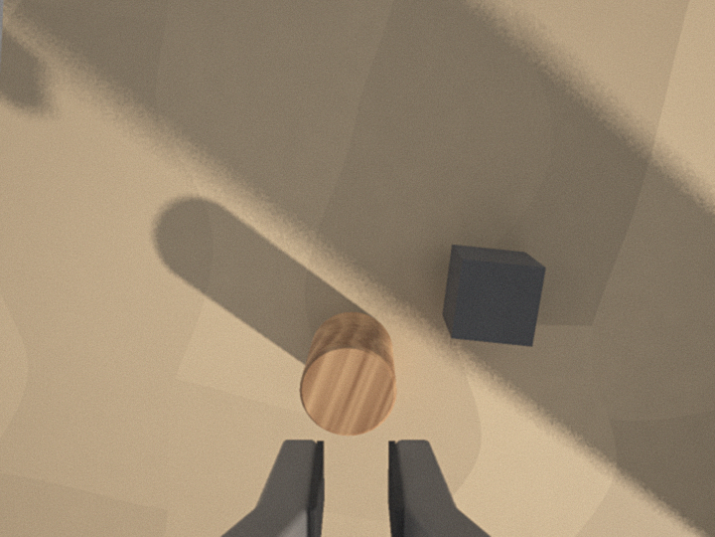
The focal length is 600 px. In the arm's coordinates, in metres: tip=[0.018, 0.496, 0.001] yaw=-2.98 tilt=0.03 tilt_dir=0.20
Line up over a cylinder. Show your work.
Cylinder: at (350, 375)
Spot straight below the gripper: (360, 393)
Error right in the image: about -0.002 m
Error up in the image: about 0.005 m
Image right, in the arm's axes = (cos(yaw), sin(yaw)) = (cos(-2.98), sin(-2.98)) = (-0.987, -0.161)
Image up, in the arm's axes = (-sin(yaw), cos(yaw)) = (0.161, -0.987)
Move = error right * image right + error up * image up = -0.002 * (-0.987, -0.161) + 0.005 * (0.161, -0.987) = (0.003, -0.005) m
Goal = tip + move = (0.018, 0.496) + (0.003, -0.005) = (0.021, 0.491) m
Distance to move = sqrt(0.003^2 + (-0.005)^2) = 0.006 m
Lined up before moving (within 0.02 m)? 0.006 < 0.02, so yes
